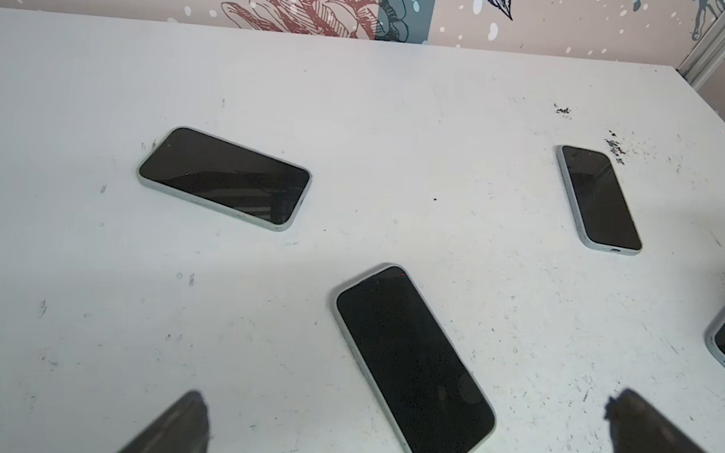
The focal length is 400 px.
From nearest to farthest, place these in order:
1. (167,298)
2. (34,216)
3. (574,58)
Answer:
(167,298), (34,216), (574,58)

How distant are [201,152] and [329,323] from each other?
20.7 cm

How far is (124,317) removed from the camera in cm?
33.6

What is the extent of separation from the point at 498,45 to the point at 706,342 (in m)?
0.496

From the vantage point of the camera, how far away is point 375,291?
36.0cm

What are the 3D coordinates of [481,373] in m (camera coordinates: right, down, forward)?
(0.101, 0.114, 0.344)

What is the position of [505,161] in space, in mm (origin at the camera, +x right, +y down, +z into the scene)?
(183, -78, 491)

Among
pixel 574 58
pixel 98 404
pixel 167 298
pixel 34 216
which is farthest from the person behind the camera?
pixel 574 58

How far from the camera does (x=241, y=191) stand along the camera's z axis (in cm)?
39.8

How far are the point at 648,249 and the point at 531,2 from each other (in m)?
0.402

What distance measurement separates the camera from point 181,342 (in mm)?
331

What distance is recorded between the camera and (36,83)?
451mm

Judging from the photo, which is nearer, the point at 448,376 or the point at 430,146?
the point at 448,376

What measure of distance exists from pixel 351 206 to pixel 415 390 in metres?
0.177

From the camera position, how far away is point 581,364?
35.9cm

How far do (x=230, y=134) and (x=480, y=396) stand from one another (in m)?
0.347

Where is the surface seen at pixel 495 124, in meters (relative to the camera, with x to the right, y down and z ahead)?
(0.184, -0.133, 0.528)

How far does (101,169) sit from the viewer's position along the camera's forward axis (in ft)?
1.324

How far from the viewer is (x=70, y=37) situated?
500 millimetres

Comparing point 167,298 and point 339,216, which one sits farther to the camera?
point 339,216

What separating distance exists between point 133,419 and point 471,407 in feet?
0.776

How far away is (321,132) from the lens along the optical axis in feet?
1.545

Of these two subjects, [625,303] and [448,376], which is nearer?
[448,376]
